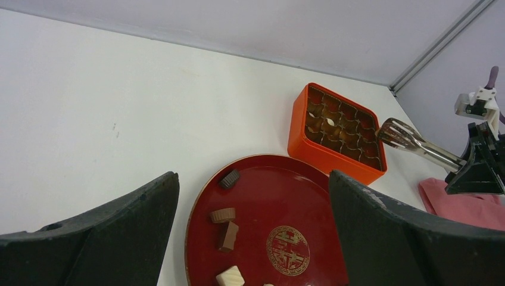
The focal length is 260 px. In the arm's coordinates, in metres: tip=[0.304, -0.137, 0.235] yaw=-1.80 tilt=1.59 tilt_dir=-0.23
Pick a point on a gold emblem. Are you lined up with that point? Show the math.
Gold emblem: at (286, 242)
Where the gripper would land if it went straight down: (189, 268)
Error right in the image ≈ 0.136 m
Error up in the image ≈ 0.051 m
Image right, in the arm's axes = (cos(yaw), sin(yaw)) = (cos(-1.80), sin(-1.80)) = (-0.227, -0.974)
Image up, in the arm's axes = (-sin(yaw), cos(yaw)) = (0.974, -0.227)
Move = error right * image right + error up * image up = 0.136 * (-0.227, -0.974) + 0.051 * (0.974, -0.227) = (0.019, -0.144) m
Goal = tip + move = (0.304, -0.137) + (0.019, -0.144) = (0.323, -0.281) m
Length of the move = sqrt(0.019^2 + (-0.144)^2) = 0.145 m
Lined up (within 0.02 m)? 0.145 >= 0.02, so no
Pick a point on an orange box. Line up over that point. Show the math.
Orange box: at (333, 142)
Where the gripper would land if it went straight down: (189, 268)
Error right in the image ≈ 0.234 m
Error up in the image ≈ 0.239 m
Image right, in the arm's axes = (cos(yaw), sin(yaw)) = (cos(-1.80), sin(-1.80)) = (-0.227, -0.974)
Image up, in the arm's axes = (-sin(yaw), cos(yaw)) = (0.974, -0.227)
Move = error right * image right + error up * image up = 0.234 * (-0.227, -0.974) + 0.239 * (0.974, -0.227) = (0.180, -0.282) m
Goal = tip + move = (0.304, -0.137) + (0.180, -0.282) = (0.484, -0.419) m
Length of the move = sqrt(0.180^2 + (-0.282)^2) = 0.335 m
Lined up to begin with (within 0.02 m)? 0.335 >= 0.02, so no
